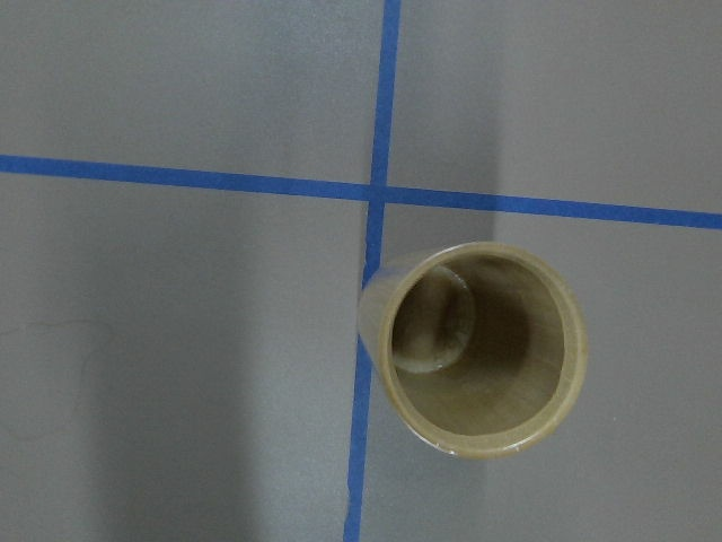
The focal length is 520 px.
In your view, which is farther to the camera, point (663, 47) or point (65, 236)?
point (663, 47)

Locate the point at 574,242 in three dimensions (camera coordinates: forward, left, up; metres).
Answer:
(0.330, -0.134, 0.017)

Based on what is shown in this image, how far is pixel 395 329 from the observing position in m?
0.311

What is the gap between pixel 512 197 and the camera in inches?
12.82

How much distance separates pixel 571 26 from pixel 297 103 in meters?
0.178

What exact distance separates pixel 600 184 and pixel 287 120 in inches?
7.88

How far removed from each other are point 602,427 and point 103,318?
319 millimetres

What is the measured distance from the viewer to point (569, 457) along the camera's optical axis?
335mm

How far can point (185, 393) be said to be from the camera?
12.46 inches

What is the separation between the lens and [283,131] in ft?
1.034

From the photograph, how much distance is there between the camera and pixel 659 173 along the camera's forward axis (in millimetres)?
333

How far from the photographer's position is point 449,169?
32.3cm

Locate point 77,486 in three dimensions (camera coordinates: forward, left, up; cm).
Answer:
(31.4, 17.2, -13.1)

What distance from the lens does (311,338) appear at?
12.63 inches

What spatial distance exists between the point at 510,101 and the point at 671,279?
15.5 centimetres

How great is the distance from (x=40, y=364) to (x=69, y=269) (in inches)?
2.33

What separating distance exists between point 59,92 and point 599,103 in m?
0.328

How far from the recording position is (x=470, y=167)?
0.324 m

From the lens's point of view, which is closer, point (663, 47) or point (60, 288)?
point (60, 288)

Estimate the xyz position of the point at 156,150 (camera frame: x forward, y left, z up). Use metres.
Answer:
(0.310, 0.123, 0.071)
